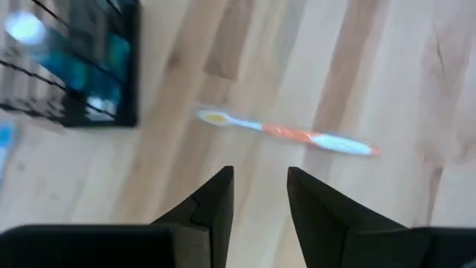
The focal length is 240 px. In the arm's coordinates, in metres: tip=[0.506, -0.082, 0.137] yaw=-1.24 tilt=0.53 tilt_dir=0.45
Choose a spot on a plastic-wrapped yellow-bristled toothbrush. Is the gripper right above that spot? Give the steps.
Plastic-wrapped yellow-bristled toothbrush: at (329, 141)
Spot straight below the gripper: (258, 176)
Offset right in the image ~ 0.073 m
Offset up in the image ~ 0.035 m
Image right, in the arm's axes = (cos(yaw), sin(yaw)) = (cos(-1.24), sin(-1.24)) = (0.325, -0.946)
Image up, in the arm's axes = (-sin(yaw), cos(yaw)) = (0.946, 0.325)
Move = offset right * image right + offset up * image up = 0.073 * (0.325, -0.946) + 0.035 * (0.946, 0.325) = (0.057, -0.058) m
Goal = tip + move = (0.506, -0.082) + (0.057, -0.058) = (0.563, -0.140) m
Distance to move = sqrt(0.057**2 + (-0.058)**2) = 0.081 m
Lined up (within 0.02 m)? 0.081 >= 0.02, so no
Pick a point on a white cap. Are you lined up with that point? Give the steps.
White cap: at (25, 27)
Spot straight below the gripper: (258, 176)
Offset right in the image ~ -0.172 m
Offset up in the image ~ 0.108 m
Image right, in the arm's axes = (cos(yaw), sin(yaw)) = (cos(-1.24), sin(-1.24)) = (0.325, -0.946)
Image up, in the arm's axes = (-sin(yaw), cos(yaw)) = (0.946, 0.325)
Move = offset right * image right + offset up * image up = -0.172 * (0.325, -0.946) + 0.108 * (0.946, 0.325) = (0.046, 0.198) m
Goal = tip + move = (0.506, -0.082) + (0.046, 0.198) = (0.552, 0.116) m
Distance to move = sqrt(0.046**2 + 0.198**2) = 0.203 m
Lined up (within 0.02 m)? 0.203 >= 0.02, so no
